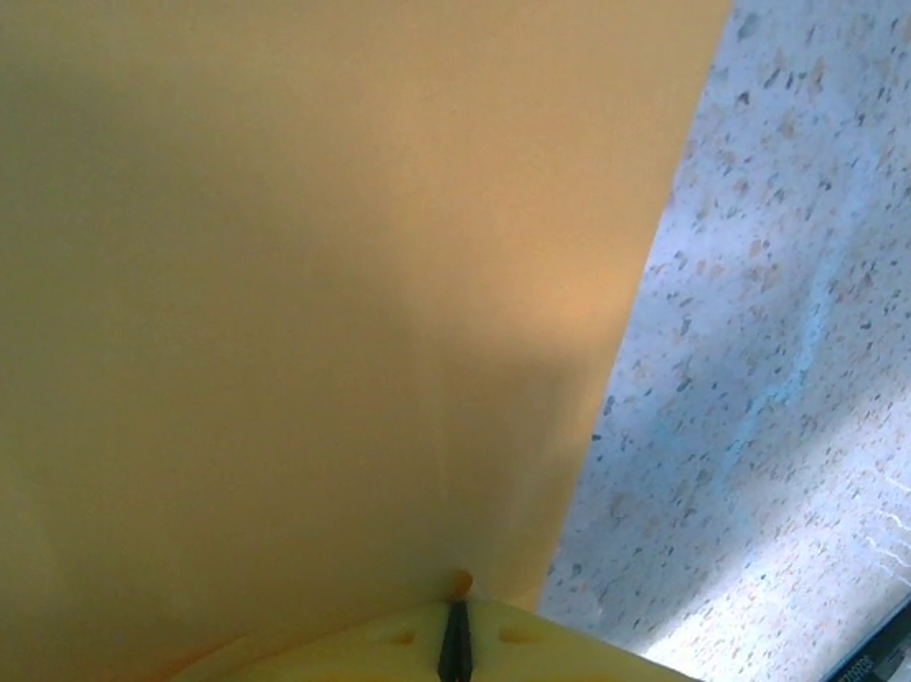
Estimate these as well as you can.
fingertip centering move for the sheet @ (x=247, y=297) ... 2cm left, 6cm up
